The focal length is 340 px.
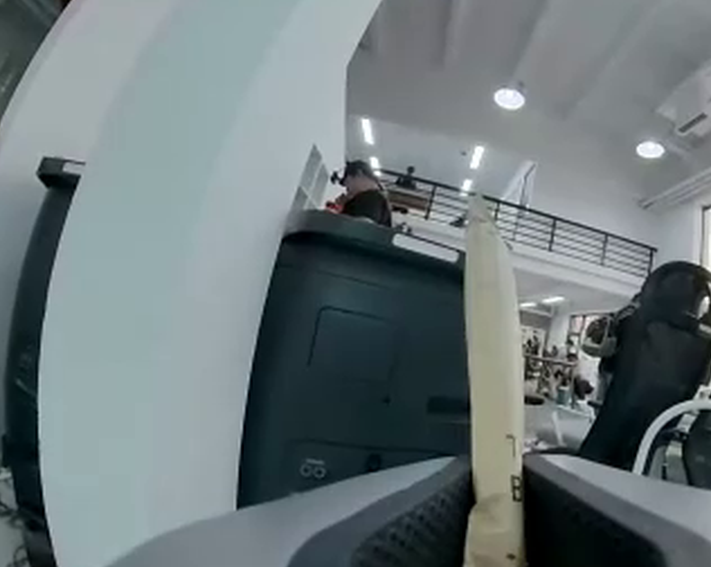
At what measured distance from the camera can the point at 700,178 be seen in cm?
339.9

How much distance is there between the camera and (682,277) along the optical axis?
58.6cm

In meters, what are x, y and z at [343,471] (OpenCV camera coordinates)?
(-0.043, 0.357, 0.630)

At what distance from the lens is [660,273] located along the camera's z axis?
0.610 m

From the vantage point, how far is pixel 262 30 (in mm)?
402

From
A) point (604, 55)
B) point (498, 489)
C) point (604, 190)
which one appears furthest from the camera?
point (604, 190)

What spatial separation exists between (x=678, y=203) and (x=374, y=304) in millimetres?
6884

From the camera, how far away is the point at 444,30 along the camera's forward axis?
4.611 metres

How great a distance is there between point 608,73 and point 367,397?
18.767 ft

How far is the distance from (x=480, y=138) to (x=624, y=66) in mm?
2683

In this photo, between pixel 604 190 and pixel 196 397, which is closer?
pixel 196 397

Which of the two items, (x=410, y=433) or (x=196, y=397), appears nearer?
(x=196, y=397)

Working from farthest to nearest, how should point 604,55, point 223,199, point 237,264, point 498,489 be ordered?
point 604,55 → point 237,264 → point 223,199 → point 498,489

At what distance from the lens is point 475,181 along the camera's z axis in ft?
19.907

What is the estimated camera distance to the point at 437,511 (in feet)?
0.254

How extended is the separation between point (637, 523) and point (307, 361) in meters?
0.627

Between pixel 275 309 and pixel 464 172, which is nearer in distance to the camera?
pixel 275 309

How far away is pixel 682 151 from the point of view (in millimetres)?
3704

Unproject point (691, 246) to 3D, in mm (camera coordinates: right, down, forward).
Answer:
(5608, -736, 3855)

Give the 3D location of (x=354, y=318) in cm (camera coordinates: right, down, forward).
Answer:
(-0.3, 6.5, 65.5)

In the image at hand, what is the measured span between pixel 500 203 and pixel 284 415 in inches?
235.25

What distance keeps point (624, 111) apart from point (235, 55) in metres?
6.162

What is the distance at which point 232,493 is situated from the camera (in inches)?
22.07
